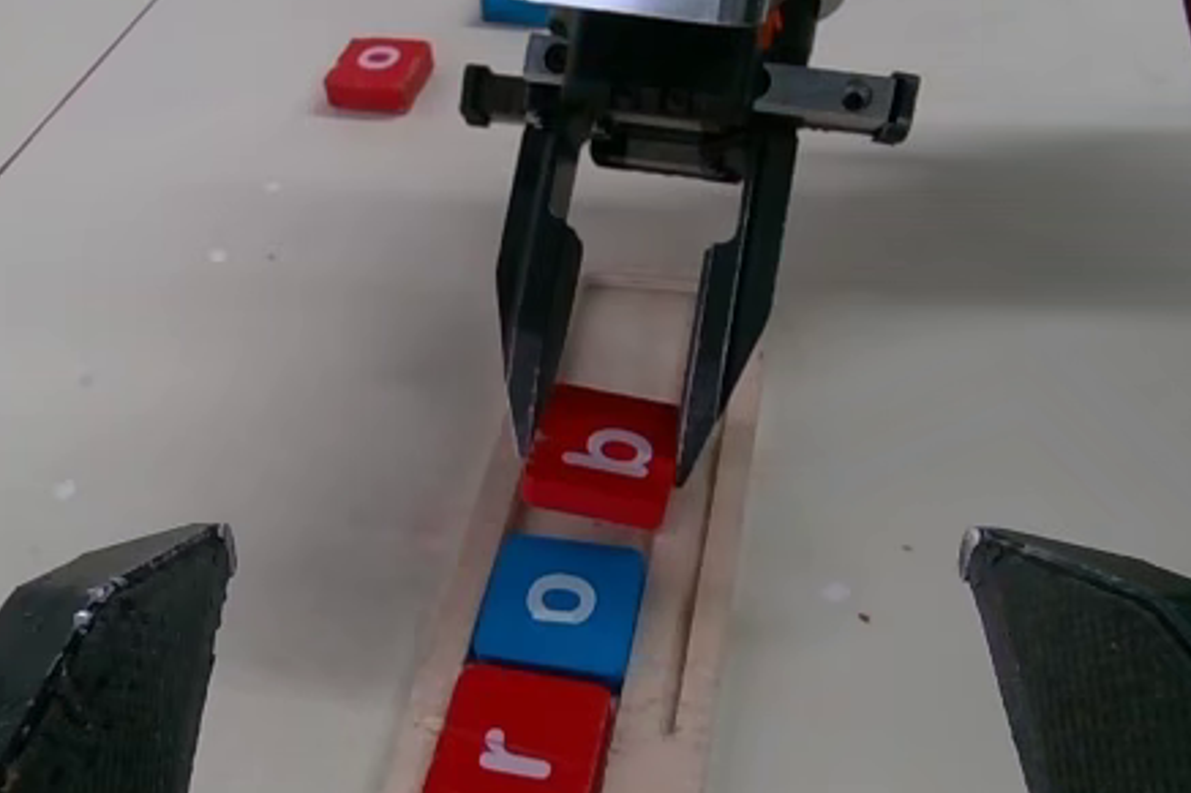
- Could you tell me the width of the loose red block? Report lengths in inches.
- Somewhere near 1.4 inches.
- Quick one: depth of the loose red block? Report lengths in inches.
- Roughly 13.9 inches from the viewpoint.
